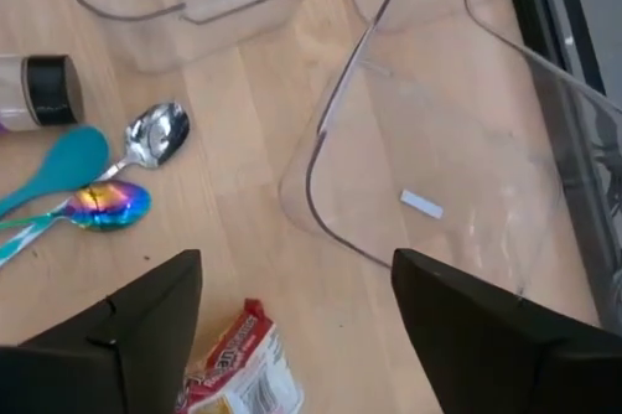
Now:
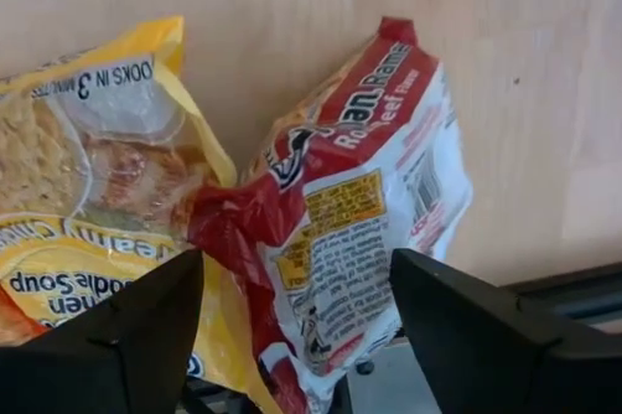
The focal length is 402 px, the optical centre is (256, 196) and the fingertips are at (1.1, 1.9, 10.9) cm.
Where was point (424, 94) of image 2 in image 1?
[255, 349]
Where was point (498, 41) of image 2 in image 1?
[324, 306]
